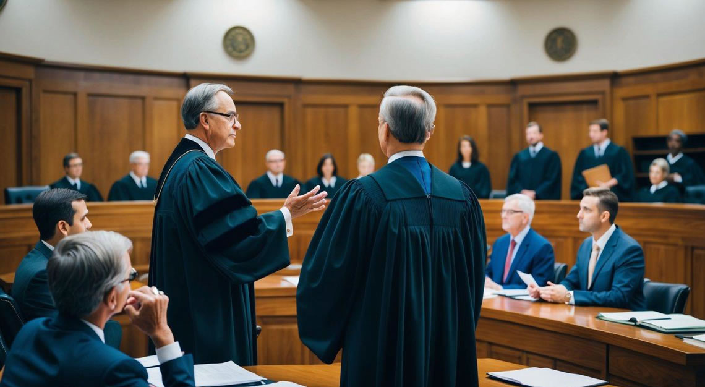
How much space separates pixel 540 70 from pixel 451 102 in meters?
1.58

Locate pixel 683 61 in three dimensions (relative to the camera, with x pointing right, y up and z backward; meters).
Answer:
(4.85, 1.93, -9.73)

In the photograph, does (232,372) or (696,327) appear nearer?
(232,372)

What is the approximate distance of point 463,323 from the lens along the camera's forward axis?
7.98ft

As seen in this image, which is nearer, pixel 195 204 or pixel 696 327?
pixel 195 204

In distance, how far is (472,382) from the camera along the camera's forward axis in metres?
2.41

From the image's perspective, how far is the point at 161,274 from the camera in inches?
112

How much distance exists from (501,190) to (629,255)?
296 inches

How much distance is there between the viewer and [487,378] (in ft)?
8.61

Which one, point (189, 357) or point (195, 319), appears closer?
point (189, 357)

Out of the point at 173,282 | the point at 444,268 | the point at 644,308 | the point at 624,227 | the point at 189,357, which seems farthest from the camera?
the point at 624,227

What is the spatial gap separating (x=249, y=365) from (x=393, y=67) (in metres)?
9.03

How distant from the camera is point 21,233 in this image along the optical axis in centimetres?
585

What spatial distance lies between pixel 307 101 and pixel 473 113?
2841 millimetres

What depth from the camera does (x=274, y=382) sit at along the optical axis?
7.91 ft

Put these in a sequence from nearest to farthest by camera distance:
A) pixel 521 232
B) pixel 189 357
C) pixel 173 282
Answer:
1. pixel 189 357
2. pixel 173 282
3. pixel 521 232

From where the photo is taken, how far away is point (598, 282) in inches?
163

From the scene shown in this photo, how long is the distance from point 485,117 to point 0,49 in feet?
24.4

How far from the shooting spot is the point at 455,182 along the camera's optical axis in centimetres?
246

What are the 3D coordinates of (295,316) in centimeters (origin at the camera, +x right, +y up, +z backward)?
(-42, -91, -493)

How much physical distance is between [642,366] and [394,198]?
172cm

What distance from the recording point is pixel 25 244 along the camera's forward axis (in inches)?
231

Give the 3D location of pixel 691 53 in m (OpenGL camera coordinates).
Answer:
(5.00, 2.07, -9.80)
